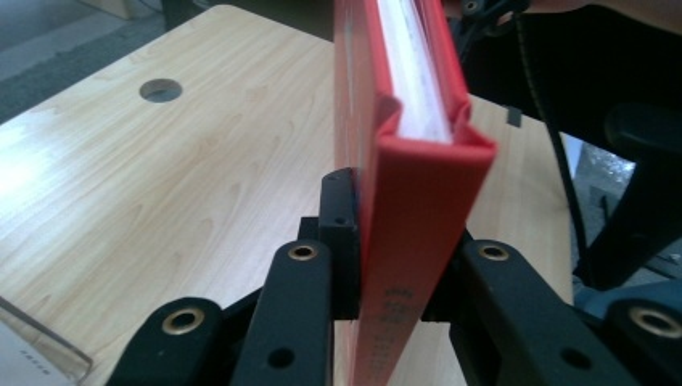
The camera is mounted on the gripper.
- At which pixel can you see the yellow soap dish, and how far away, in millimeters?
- I don't see the yellow soap dish anywhere in the frame.
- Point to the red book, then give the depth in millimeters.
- column 417, row 200, 56 mm
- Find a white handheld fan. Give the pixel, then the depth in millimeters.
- This photo doesn't show any white handheld fan.
